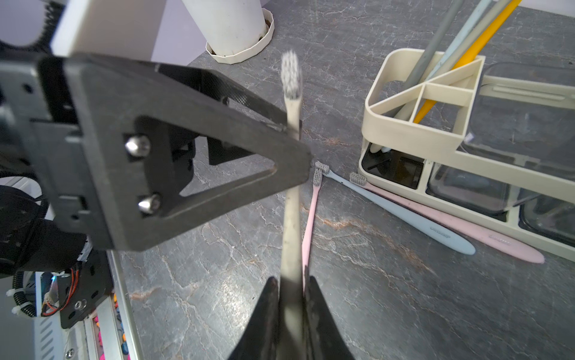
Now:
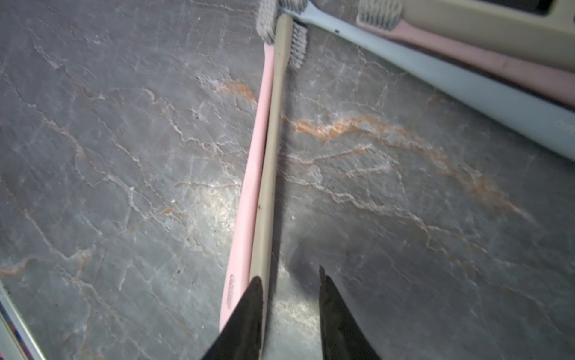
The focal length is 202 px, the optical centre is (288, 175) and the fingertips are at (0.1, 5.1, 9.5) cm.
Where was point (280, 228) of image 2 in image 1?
[313, 273]
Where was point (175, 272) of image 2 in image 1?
[251, 298]
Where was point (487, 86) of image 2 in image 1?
[403, 211]
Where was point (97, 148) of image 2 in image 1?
[217, 224]
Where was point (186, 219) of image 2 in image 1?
[261, 265]
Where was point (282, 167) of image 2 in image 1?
[316, 240]
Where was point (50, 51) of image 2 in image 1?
[203, 175]
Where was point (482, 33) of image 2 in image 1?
[398, 191]
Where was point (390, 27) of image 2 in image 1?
[363, 184]
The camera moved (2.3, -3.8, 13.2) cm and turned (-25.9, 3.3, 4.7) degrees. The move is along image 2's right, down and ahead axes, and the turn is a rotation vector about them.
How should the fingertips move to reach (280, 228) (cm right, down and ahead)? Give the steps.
Same point in image 1: (313, 273)
Lens distortion: small, but non-square pixels can throw off triangulation
Estimated depth ≈ 11.8 cm
Right of the camera ≈ -0.5 cm
Down from the camera ≈ 2.9 cm
Offset = (right, down, depth) - fingertips = (-0.5, 2.9, 11.8) - (0.1, 5.1, 9.5) = (-0.6, -2.2, 2.3) cm
Between the fingers? no
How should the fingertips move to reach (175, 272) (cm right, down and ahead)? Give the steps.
Same point in image 1: (251, 298)
Lens distortion: small
With the camera's turn undone = (251, 298) rotated by (25.9, -3.3, -4.7) degrees = (250, 197)
Shift in x = 250 - 175 = 75 px
Pixels from centre = 250 - 288 = -38 px
Depth = (focal length · move right - pixels from centre · move ahead) / shift = (202 · 2.3 - (-38) · 13.2) / 75 = (464.6 - (-501.6)) / 75 = 966.2 / 75 = 12.9 cm
Right of the camera ≈ -7.3 cm
Down from the camera ≈ 5.8 cm
Offset = (right, down, depth) - fingertips = (-7.3, 5.8, 12.9) - (0.1, 5.1, 9.5) = (-7.4, 0.7, 3.4) cm
Between the fingers? no
